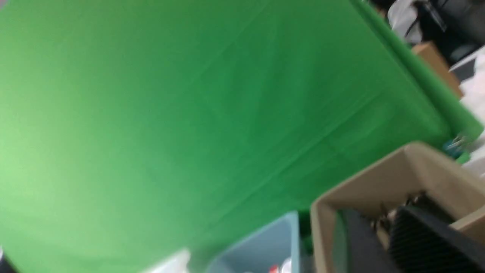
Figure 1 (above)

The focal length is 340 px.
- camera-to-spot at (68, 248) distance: 81.7cm
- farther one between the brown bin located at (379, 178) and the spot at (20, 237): the spot at (20, 237)
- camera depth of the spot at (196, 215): 73.8cm
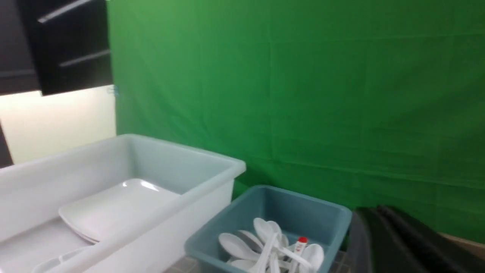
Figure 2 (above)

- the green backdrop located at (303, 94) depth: 69.2cm
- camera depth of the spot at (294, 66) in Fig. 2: 68.5cm
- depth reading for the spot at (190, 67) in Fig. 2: 81.6cm
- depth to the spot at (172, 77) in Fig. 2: 85.3cm
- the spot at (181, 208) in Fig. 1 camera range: 73.9cm
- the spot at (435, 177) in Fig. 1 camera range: 56.8cm
